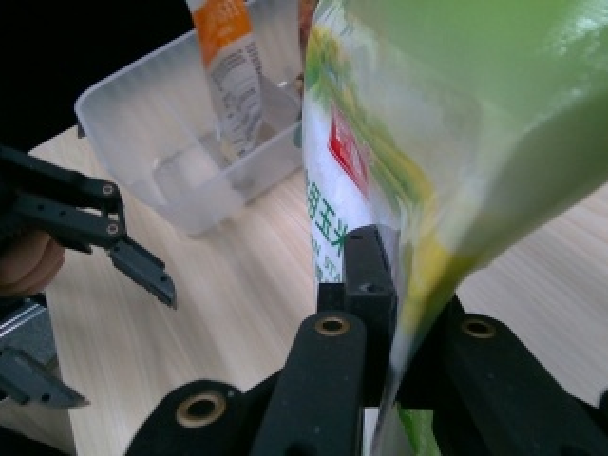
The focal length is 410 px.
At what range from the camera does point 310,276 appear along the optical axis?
304 mm

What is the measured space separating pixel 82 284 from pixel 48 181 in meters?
0.18

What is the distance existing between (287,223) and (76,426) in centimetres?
20.3

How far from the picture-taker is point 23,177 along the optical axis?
0.721 feet

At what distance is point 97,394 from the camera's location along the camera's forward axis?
29.9 cm

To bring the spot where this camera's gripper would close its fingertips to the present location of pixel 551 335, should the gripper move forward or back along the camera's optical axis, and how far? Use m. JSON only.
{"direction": "forward", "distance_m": 0.117}

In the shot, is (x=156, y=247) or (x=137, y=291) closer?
(x=137, y=291)

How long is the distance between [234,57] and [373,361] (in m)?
0.31

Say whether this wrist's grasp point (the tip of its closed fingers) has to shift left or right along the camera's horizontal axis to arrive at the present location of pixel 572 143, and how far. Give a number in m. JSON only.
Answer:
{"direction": "right", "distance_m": 0.017}

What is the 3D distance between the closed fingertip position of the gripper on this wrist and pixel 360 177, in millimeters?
23

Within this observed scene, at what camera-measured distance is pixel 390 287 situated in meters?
0.08

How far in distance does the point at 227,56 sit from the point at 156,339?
0.731ft

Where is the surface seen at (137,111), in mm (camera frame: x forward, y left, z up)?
(402, 155, 110)

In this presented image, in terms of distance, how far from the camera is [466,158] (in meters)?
0.06

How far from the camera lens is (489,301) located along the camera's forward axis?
25.2 centimetres

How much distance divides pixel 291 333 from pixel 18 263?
0.16 metres

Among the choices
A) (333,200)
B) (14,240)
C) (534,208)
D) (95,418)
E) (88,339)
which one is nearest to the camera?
(534,208)

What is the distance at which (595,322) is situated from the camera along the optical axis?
0.23 m

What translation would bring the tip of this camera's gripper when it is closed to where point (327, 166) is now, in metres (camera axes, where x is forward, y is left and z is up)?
(0.024, 0.011, 0.029)

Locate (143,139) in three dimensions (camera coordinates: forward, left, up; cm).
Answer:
(41.8, 15.6, 8.7)

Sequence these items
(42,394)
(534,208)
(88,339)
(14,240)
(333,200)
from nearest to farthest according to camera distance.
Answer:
(534,208) → (333,200) → (42,394) → (14,240) → (88,339)

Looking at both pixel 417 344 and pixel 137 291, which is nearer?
pixel 417 344

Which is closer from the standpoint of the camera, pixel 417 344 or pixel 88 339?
pixel 417 344

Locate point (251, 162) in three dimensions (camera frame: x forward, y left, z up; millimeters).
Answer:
(331, 40, 52)

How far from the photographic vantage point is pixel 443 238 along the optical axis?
66 millimetres

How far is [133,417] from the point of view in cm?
28.1

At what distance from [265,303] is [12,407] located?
11.75 inches
